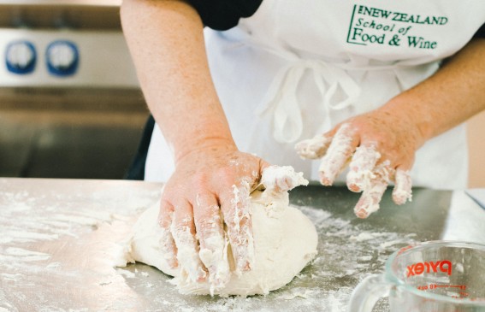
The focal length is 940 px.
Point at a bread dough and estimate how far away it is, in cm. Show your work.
Location: (270, 247)
Edge pixels: (121, 256), (316, 242)
Span in the image = √((316 - 121)² + (256 - 242)²) = 196 px
True span ≈ 27.0 cm
Depth = focal length × true span / span in the image = 940 × 27.0 / 196 = 129.5 cm
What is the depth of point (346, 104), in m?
1.564
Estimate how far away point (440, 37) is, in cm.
153.2
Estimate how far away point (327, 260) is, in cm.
134.0
